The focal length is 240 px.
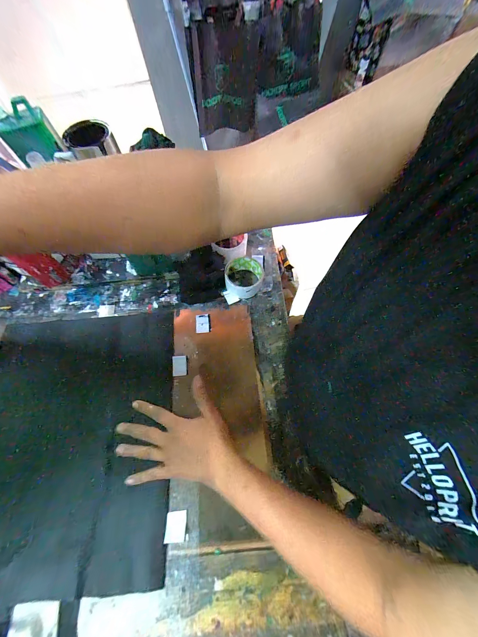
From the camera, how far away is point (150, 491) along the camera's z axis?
0.404 meters

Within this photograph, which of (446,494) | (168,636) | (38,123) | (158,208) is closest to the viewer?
(446,494)

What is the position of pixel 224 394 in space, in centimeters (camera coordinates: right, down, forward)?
(-2.8, 14.5, 46.1)

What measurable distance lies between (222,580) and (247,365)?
31.9 cm

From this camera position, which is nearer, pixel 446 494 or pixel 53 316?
pixel 446 494

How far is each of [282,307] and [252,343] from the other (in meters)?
0.106

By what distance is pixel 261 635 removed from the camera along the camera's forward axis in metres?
0.327

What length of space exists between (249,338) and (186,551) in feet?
1.168

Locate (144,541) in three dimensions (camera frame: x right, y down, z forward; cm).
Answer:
(-14.5, 34.3, 37.1)

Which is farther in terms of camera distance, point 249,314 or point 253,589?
point 249,314

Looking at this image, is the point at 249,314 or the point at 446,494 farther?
the point at 249,314

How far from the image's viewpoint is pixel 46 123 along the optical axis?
51.5 cm

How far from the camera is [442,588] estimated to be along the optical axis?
0.713 ft

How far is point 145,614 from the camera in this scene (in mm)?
339

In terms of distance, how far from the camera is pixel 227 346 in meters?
0.503

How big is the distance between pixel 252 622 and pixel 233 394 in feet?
1.000

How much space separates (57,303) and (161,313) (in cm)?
24.4

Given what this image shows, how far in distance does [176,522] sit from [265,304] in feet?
1.367

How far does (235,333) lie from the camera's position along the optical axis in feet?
1.686

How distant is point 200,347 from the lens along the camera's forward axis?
50.0 cm

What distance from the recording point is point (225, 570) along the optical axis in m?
0.355

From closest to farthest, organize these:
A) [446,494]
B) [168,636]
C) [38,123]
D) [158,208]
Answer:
[446,494] < [158,208] < [168,636] < [38,123]

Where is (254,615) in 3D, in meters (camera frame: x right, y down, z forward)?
(0.021, 0.414, 0.335)
